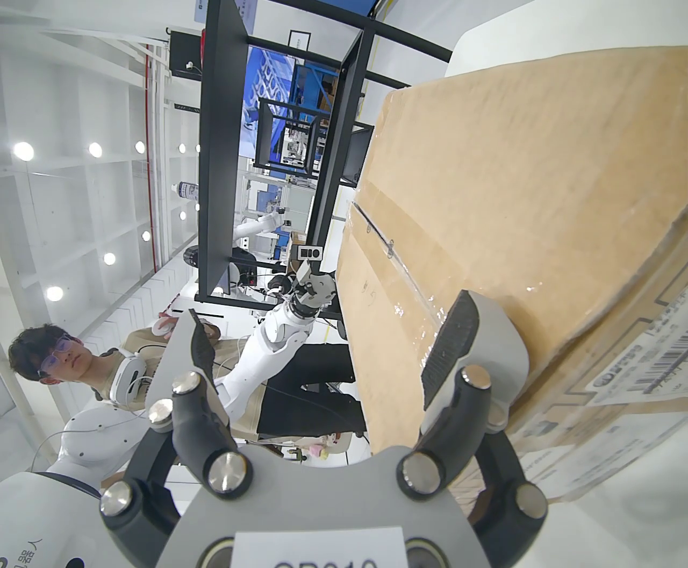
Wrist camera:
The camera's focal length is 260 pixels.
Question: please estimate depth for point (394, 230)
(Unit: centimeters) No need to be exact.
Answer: 20 centimeters

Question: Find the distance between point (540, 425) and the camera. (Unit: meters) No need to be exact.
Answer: 0.09 meters

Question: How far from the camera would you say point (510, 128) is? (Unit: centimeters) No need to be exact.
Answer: 10 centimeters

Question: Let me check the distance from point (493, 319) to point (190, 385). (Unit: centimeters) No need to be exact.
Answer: 9 centimeters

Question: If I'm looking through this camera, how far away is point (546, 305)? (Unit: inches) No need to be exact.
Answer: 3 inches

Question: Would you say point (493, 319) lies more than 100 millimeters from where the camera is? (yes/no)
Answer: no

